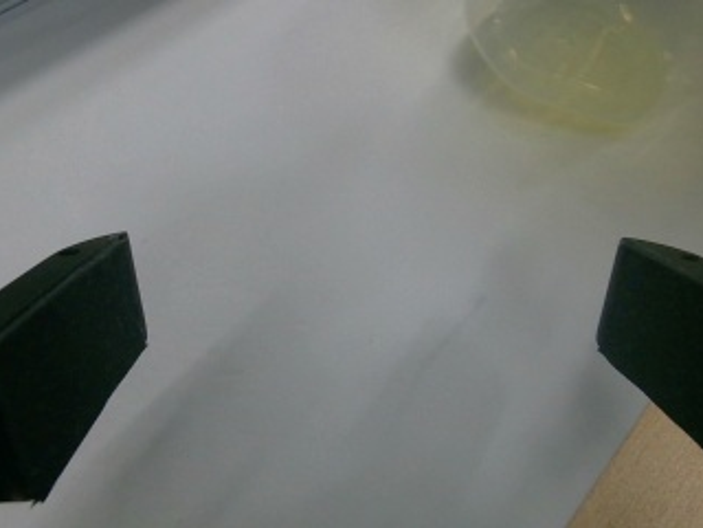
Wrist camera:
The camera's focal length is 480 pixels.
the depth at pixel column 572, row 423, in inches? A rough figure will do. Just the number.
4
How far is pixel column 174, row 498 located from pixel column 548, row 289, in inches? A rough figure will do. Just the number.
4
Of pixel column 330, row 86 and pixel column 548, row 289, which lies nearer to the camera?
pixel column 548, row 289
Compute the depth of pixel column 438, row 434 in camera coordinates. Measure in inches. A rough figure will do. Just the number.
4
